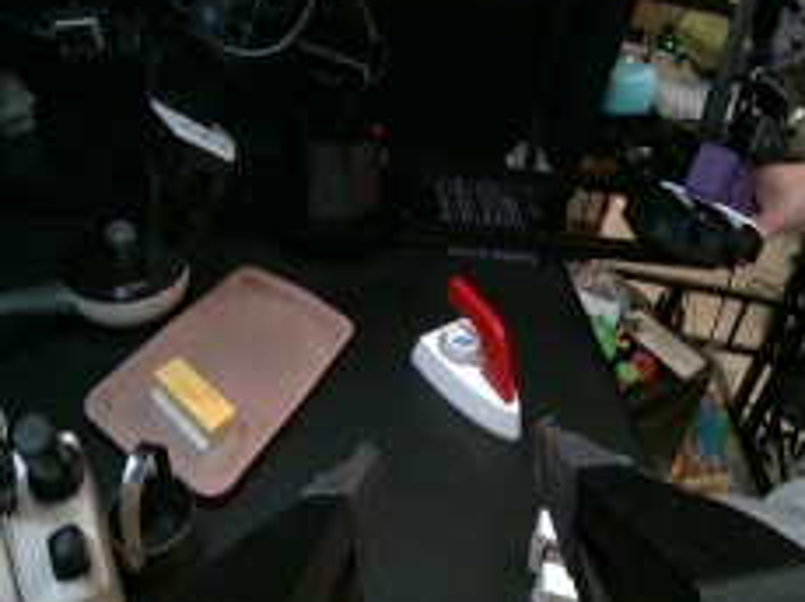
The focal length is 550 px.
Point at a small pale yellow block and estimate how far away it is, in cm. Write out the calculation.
Position in the image: (180, 379)
Edge pixels: (166, 367), (227, 429)
Size in pixels = sqrt((227 - 166)^2 + (429 - 367)^2) = 87 px
Actual size: about 7.0 cm
Distance = focal length * actual size / size in pixels = 550 * 7.0 / 87 = 44.3 cm
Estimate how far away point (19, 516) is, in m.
0.25
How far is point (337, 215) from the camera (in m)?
0.62
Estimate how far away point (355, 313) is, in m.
0.56
